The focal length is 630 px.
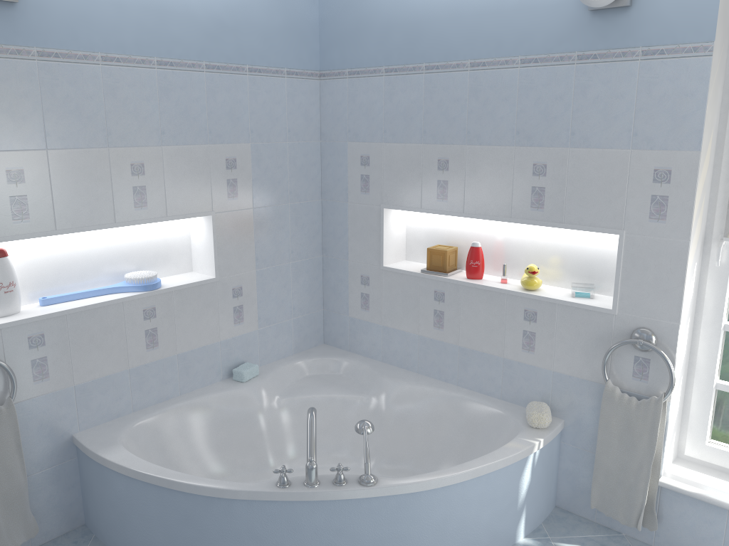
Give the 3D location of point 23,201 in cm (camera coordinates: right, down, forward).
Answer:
(-132, -28, 245)

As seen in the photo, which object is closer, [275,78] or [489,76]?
[489,76]

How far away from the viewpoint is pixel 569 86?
2598 millimetres

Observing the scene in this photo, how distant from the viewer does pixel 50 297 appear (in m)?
2.70

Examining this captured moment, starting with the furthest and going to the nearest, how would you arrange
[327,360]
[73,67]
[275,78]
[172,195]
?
[327,360], [275,78], [172,195], [73,67]

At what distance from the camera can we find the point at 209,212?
3095 millimetres

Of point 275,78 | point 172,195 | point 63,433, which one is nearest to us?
point 63,433

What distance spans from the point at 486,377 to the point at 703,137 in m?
1.45

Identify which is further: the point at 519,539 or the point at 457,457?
the point at 457,457

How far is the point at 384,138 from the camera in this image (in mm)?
3284

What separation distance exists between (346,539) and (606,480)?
1.17 m

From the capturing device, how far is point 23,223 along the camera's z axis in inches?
97.0

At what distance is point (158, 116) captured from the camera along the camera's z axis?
9.25ft

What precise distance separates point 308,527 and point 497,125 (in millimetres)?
1873

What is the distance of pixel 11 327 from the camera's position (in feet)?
8.17

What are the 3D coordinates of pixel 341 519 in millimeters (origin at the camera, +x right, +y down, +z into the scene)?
(-87, 926, 2371)

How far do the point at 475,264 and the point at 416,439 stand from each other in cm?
93

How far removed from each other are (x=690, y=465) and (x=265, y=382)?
2.04 metres

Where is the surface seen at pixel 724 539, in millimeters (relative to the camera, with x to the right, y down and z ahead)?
(1429, 1059, 2507)

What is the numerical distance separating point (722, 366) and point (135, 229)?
2672mm

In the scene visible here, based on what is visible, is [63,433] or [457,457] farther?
[457,457]

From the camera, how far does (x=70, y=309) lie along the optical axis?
8.70 feet

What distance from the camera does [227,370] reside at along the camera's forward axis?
3.34 m
